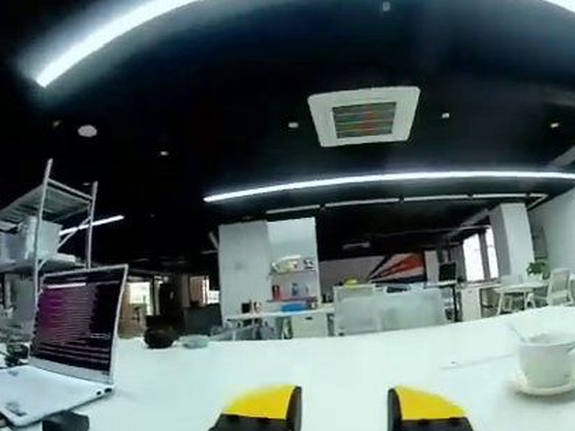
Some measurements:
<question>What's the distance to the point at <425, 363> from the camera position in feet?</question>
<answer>1.7 ft</answer>
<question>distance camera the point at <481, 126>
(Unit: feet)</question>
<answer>9.3 ft</answer>
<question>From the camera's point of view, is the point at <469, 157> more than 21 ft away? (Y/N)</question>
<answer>N</answer>
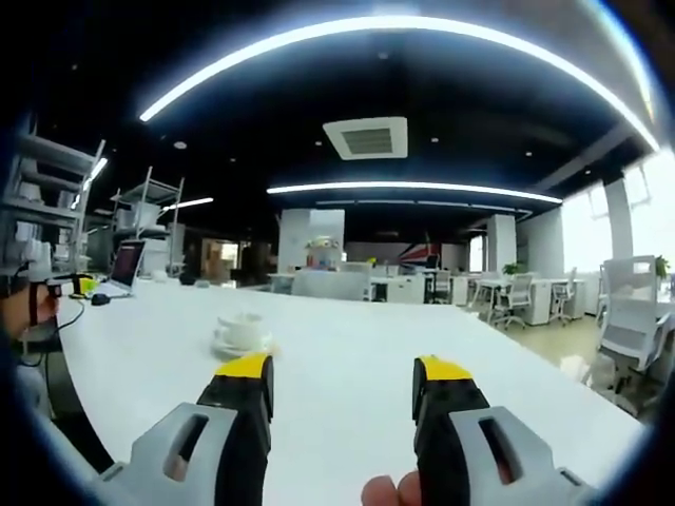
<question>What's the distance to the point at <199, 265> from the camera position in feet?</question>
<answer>16.4 ft</answer>
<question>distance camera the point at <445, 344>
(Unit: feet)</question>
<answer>1.6 ft</answer>
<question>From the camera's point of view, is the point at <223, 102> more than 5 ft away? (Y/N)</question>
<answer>Y</answer>
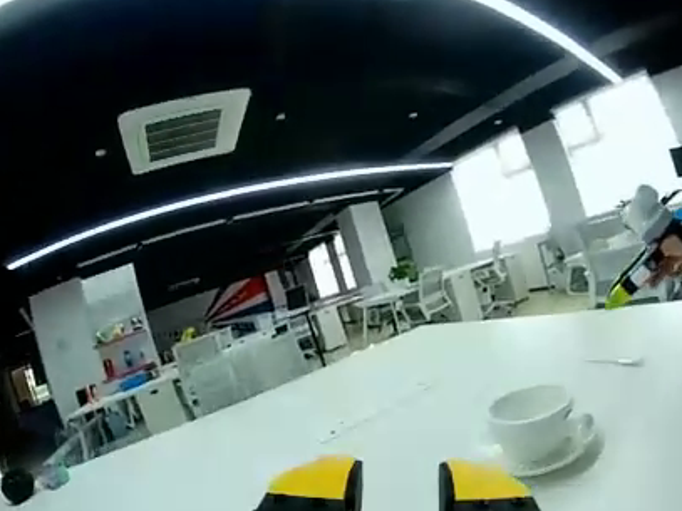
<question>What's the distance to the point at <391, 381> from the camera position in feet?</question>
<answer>2.7 ft</answer>
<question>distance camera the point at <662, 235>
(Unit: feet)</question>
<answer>1.2 ft</answer>
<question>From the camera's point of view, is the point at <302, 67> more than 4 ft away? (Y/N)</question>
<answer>Y</answer>
